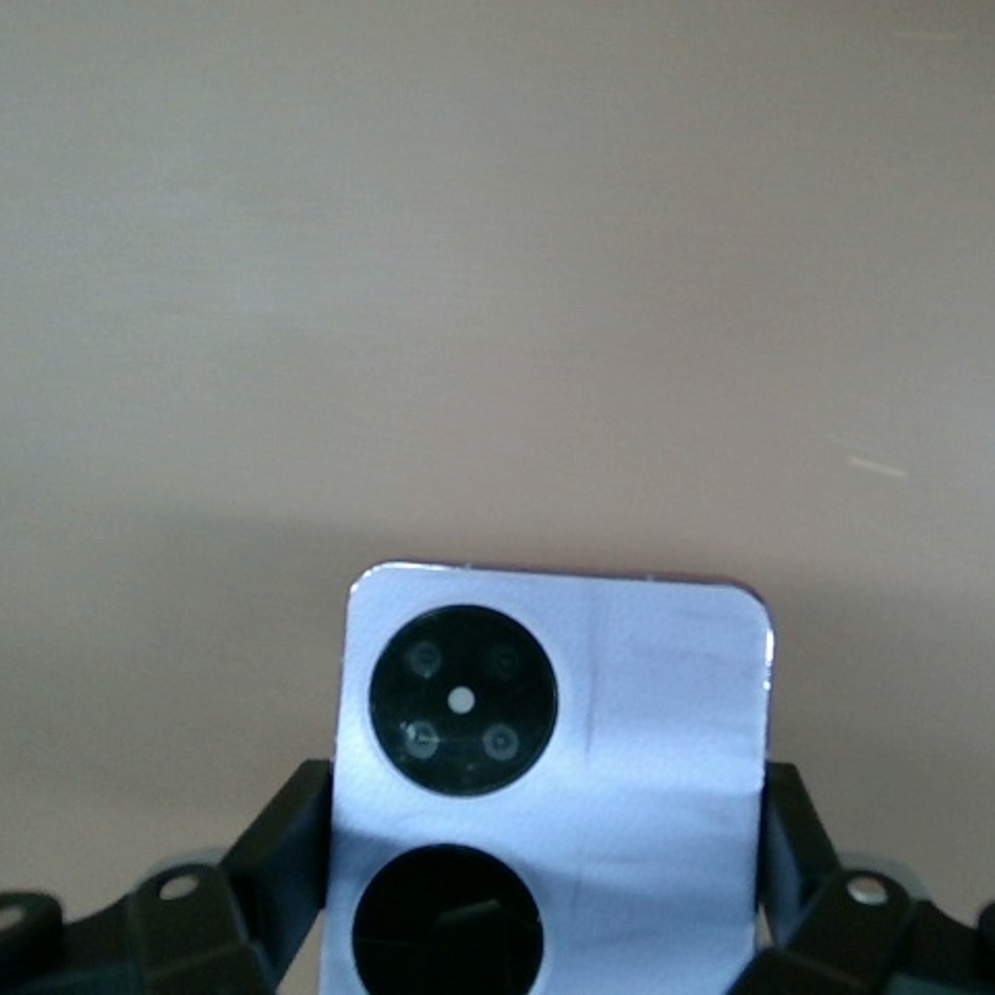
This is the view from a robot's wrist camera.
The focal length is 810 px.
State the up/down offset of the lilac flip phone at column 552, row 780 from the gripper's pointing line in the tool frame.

Up 0.012 m

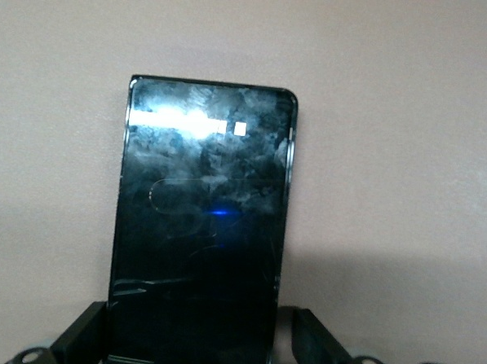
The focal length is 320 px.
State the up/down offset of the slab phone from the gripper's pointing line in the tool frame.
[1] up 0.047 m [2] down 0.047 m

1

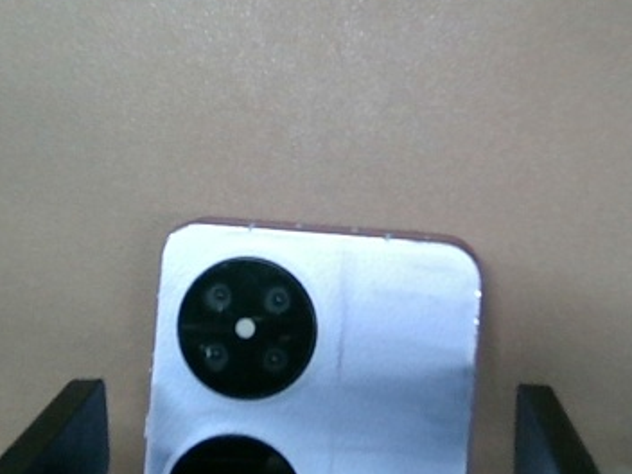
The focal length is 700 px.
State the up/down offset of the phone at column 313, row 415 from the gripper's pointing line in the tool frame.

Down 0.001 m

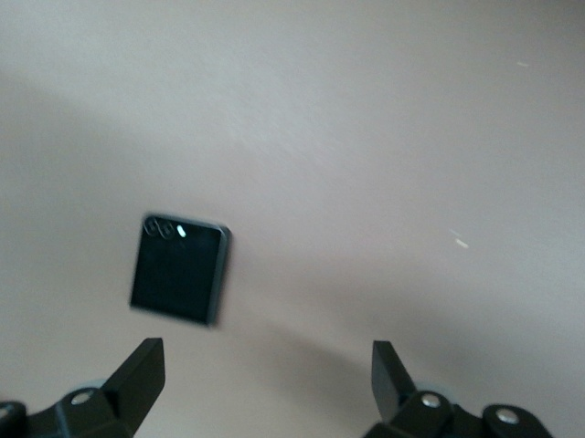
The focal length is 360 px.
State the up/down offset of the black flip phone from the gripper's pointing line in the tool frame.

Up 0.007 m

